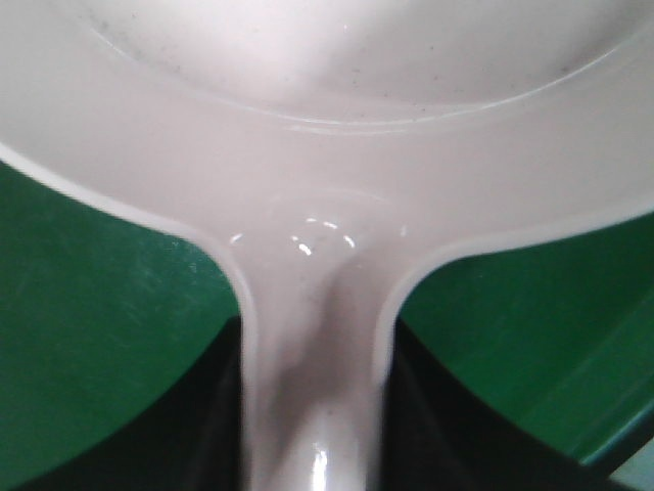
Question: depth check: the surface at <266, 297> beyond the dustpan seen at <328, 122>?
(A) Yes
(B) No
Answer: (B)

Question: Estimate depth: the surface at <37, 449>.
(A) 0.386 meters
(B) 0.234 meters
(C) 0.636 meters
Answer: (B)

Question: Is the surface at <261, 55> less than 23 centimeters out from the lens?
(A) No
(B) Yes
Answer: (B)

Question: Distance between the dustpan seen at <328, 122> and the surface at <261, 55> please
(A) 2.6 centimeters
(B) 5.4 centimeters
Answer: (A)

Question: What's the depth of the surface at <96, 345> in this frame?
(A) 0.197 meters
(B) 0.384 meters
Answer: (A)

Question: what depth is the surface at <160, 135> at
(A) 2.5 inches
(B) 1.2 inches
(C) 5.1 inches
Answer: (C)

